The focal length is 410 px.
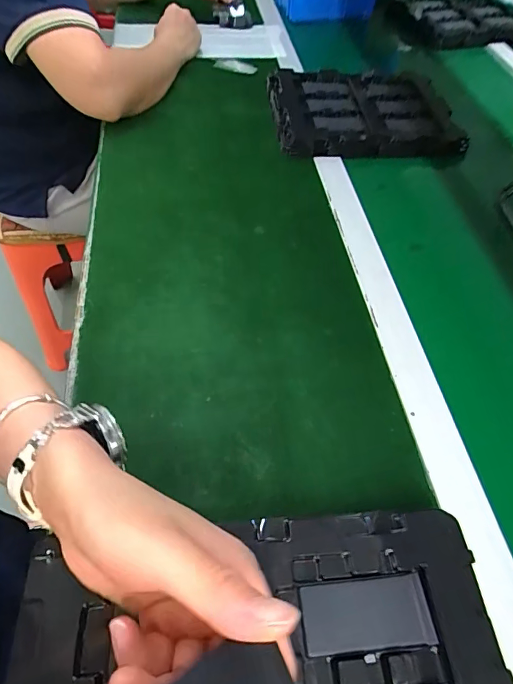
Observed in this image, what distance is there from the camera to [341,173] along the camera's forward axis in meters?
0.582

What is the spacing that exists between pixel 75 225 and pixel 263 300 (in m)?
0.577

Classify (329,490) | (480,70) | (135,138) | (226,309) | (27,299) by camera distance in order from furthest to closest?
(27,299), (480,70), (135,138), (226,309), (329,490)

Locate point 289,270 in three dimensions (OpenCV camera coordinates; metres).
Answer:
(0.037, -0.079, 0.459)

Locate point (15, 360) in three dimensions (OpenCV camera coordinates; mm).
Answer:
(-186, 14, 320)

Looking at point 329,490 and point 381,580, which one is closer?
point 381,580

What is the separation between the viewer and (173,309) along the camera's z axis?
0.418m

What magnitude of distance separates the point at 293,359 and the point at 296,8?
0.871 m

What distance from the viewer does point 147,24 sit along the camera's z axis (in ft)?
2.648

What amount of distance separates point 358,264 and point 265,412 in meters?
0.216

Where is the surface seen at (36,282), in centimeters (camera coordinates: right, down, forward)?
(-51.1, -13.7, 95.9)

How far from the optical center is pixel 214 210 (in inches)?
19.86

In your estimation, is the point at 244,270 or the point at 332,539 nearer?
the point at 332,539

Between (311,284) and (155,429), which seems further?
(311,284)

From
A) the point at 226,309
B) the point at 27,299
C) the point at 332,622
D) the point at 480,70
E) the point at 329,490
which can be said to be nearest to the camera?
the point at 332,622

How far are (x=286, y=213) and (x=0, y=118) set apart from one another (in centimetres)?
51.3

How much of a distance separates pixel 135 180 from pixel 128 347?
27.2 centimetres

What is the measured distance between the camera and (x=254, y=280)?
0.453 metres

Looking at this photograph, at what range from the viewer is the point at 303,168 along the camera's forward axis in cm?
56.8

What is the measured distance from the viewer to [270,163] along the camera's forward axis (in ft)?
1.896

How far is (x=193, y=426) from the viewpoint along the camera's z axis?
0.357m

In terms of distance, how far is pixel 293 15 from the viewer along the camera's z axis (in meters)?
0.884

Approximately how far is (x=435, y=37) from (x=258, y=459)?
89.4 centimetres
